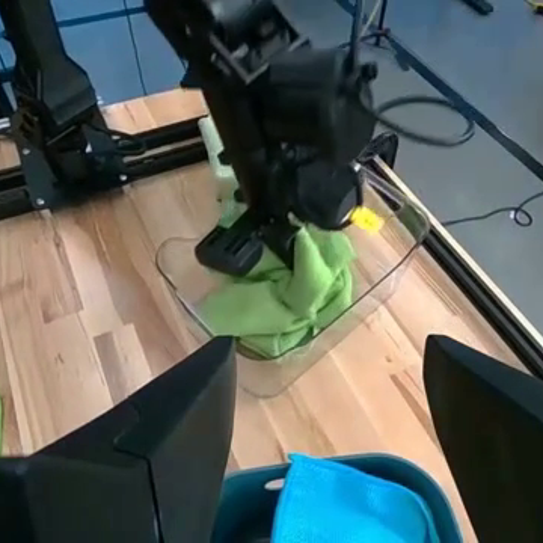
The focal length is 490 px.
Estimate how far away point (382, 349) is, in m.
0.539
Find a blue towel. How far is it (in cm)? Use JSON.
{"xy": [340, 504], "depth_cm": 33.9}
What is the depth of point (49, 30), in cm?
49.0
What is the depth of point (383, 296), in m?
0.582
